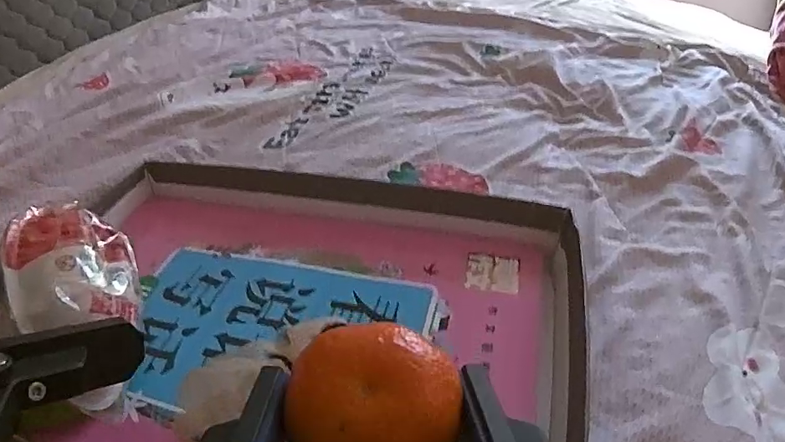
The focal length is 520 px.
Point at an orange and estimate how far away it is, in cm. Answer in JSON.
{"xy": [372, 408], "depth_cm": 9.8}
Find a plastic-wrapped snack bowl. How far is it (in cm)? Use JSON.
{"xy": [66, 269], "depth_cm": 13.2}
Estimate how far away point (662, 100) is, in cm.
51.2
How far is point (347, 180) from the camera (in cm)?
32.8
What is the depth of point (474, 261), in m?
0.300
